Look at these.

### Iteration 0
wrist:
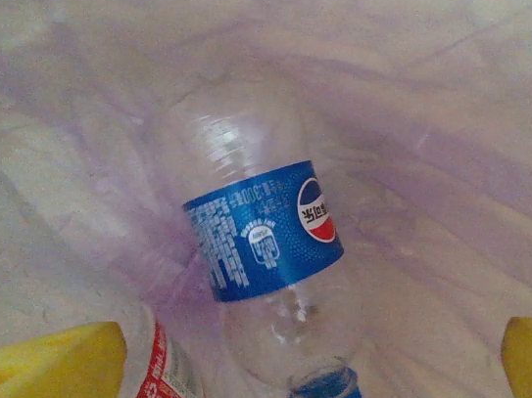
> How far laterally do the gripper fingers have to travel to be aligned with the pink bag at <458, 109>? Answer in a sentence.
The lateral offset of the pink bag at <458, 109> from the gripper fingertips is 84 mm to the right.

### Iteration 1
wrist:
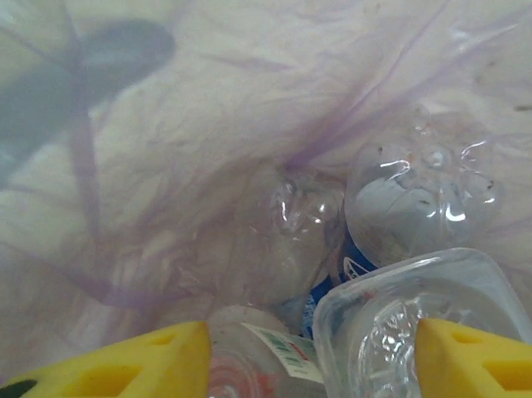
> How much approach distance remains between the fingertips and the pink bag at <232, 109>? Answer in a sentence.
The forward offset of the pink bag at <232, 109> from the gripper's fingertips along the gripper's pointing direction is 85 mm.

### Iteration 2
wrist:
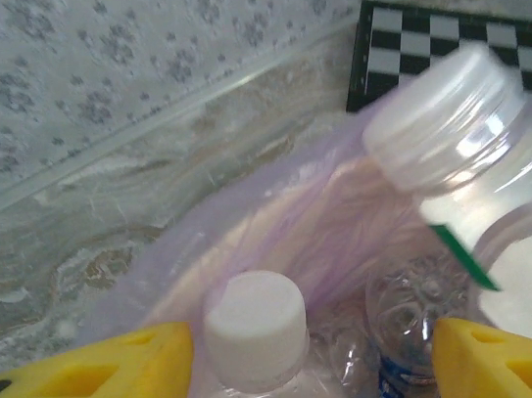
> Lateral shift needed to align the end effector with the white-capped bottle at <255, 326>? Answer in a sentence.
The side-to-side move that centers the gripper on the white-capped bottle at <255, 326> is 15 mm to the left.
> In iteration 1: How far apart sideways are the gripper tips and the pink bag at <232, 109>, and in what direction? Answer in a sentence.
The sideways correction needed to align the end effector with the pink bag at <232, 109> is 32 mm to the left.
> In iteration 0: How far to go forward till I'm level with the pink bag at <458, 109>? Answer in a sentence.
Along the tool axis, the pink bag at <458, 109> sits beyond the tool tip by 151 mm.
